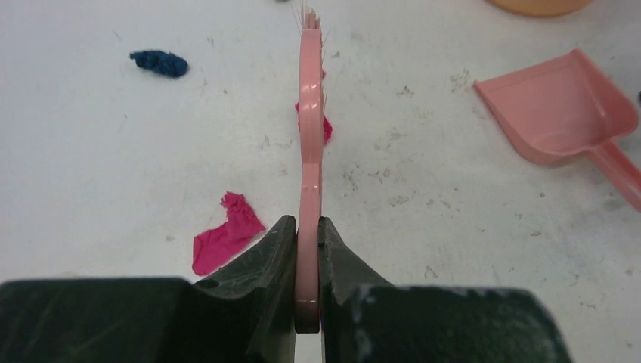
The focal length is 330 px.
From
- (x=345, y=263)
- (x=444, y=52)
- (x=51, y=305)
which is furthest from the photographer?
(x=444, y=52)

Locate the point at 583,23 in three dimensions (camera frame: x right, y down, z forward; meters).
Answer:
(0.345, -0.211, 0.422)

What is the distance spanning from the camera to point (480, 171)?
358 millimetres

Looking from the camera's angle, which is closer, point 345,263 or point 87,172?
point 345,263

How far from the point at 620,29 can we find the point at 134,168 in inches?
24.48

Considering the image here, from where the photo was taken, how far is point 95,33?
401 millimetres

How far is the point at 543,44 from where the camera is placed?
0.411 meters

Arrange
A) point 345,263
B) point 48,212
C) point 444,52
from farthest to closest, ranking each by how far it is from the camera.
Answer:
point 444,52 > point 48,212 > point 345,263

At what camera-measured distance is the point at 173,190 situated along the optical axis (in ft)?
1.128

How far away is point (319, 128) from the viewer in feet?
0.500

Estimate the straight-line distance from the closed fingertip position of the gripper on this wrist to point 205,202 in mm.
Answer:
222

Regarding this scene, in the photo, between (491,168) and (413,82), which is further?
(413,82)

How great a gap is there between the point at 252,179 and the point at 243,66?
14.4cm

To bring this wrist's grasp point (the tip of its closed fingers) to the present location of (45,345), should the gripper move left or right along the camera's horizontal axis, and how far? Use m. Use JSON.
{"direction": "left", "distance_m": 0.021}

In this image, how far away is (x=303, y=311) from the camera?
0.360ft

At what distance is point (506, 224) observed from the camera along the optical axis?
0.340 m

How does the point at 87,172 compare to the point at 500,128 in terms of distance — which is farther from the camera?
the point at 500,128

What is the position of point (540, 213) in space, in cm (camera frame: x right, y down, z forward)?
(23.6, 3.0, 34.5)

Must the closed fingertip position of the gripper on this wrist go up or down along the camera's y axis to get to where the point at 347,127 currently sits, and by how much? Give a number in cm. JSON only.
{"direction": "up", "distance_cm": 8.3}

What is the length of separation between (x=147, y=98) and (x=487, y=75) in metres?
0.407

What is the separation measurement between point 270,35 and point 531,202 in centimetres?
35.9

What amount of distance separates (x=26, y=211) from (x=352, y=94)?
369 mm

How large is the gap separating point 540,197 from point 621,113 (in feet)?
0.452

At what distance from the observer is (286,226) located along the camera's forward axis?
0.410 ft

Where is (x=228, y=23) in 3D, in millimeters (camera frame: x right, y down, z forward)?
(-114, -205, 410)

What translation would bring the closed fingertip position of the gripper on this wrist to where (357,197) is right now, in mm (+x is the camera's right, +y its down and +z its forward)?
(47, -5, 197)

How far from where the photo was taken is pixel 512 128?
1.177 ft
